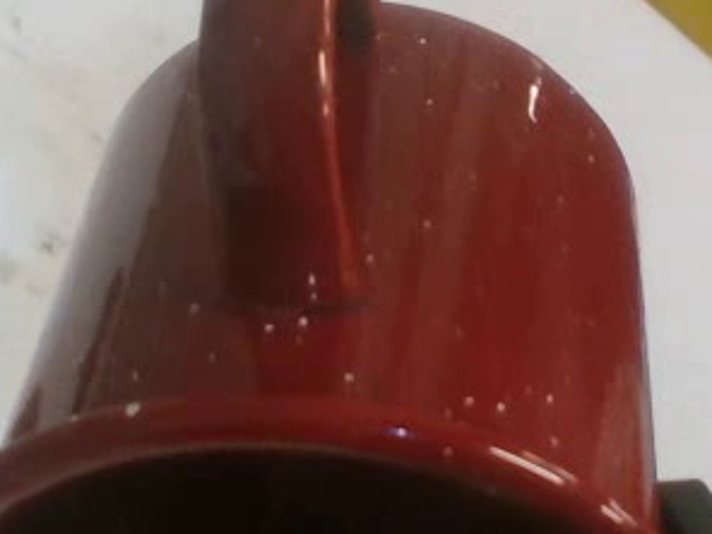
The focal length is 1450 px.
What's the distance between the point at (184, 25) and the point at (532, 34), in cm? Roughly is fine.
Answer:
15cm.
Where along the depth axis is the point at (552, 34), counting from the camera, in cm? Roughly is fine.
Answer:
57cm.
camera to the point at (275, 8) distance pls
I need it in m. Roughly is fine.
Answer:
0.14m.
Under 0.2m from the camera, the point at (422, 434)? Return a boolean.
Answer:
True
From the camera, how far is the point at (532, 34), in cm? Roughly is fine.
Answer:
57cm.
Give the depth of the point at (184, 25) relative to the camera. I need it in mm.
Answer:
485mm.
